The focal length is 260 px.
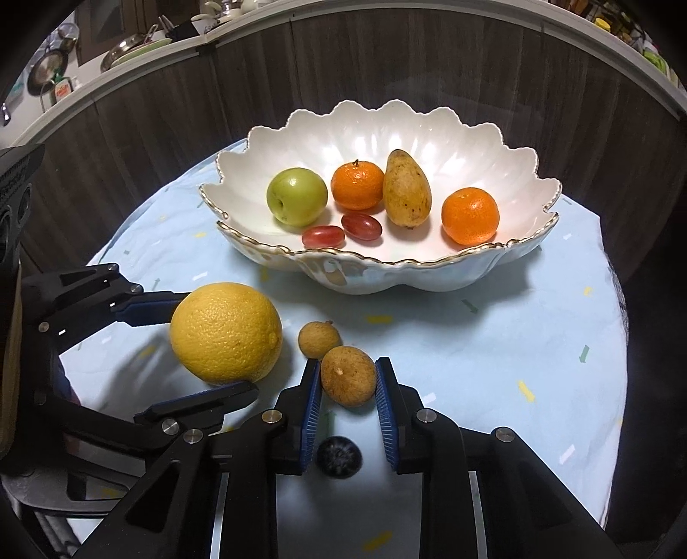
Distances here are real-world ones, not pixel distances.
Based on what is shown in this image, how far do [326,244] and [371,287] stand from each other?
0.069m

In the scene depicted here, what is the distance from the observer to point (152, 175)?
61.4 cm

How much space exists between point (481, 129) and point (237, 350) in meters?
0.298

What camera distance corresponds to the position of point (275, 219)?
0.211 meters

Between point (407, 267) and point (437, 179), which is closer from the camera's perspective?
point (407, 267)

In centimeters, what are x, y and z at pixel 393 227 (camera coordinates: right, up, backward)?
(3.7, 5.5, -20.3)

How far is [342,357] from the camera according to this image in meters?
0.109

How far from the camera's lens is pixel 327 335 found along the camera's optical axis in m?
0.138

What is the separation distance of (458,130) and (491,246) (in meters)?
0.225

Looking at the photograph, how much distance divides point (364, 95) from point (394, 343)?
622mm

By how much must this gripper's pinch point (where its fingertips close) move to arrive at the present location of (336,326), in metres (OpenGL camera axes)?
(-0.007, 0.019, -0.028)

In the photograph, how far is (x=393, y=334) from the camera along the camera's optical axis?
150mm

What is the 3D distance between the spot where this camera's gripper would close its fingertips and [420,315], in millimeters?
56

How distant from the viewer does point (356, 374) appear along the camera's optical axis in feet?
0.343

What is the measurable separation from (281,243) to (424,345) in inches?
4.87

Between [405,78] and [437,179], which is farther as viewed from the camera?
[405,78]

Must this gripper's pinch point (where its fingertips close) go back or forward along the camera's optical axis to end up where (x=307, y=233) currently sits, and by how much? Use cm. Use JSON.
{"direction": "forward", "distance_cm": 5.6}

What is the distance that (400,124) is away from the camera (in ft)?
0.859

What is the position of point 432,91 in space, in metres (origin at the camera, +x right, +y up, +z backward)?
(0.182, 0.439, -0.418)

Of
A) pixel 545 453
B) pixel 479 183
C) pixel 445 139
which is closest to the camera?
pixel 545 453

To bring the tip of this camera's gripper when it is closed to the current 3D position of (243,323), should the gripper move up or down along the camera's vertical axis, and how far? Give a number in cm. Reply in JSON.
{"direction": "up", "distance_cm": 2.5}

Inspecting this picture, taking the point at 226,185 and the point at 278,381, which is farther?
the point at 226,185

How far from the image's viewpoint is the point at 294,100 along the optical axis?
0.593 meters

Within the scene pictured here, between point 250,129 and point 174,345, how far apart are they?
923 mm

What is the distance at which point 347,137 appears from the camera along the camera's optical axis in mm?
273

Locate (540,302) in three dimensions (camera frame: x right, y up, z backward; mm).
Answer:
(136, -4, -150)

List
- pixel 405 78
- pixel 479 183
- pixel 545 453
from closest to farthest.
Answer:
pixel 545 453, pixel 479 183, pixel 405 78
